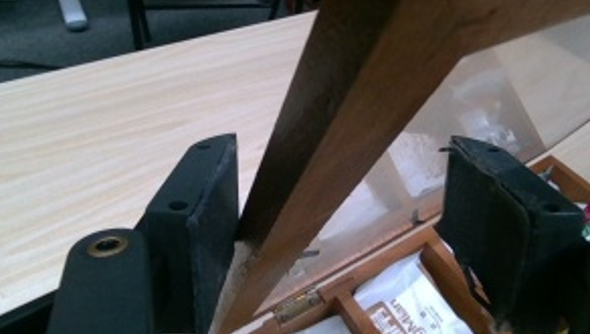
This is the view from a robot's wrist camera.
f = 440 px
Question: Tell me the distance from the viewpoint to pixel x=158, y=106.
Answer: 37.5 cm.

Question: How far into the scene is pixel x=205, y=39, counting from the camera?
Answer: 45.3 cm.

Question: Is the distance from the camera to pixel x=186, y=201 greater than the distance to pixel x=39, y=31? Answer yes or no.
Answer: No.

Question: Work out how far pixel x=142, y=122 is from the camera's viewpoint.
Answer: 35.9 cm.

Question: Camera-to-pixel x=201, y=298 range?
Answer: 7.5 cm.

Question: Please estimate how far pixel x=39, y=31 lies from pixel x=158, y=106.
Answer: 137.3 cm.

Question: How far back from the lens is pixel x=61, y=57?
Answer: 137.3 cm.

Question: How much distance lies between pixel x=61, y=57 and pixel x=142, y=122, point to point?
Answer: 122.3 cm.

